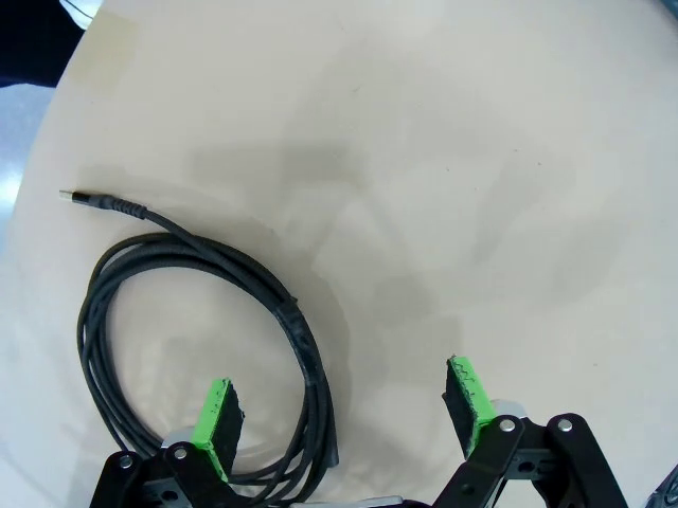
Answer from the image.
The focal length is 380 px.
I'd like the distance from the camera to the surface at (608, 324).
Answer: 19.0 cm
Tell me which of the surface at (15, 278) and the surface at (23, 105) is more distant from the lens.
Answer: the surface at (23, 105)
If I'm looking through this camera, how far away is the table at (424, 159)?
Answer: 17.0 cm
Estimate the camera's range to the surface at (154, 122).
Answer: 16.5 cm
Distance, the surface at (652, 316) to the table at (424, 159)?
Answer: 18.8 cm
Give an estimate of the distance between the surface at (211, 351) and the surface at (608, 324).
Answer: 23.2 cm
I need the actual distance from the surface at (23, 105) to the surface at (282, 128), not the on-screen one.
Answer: 138.3 cm
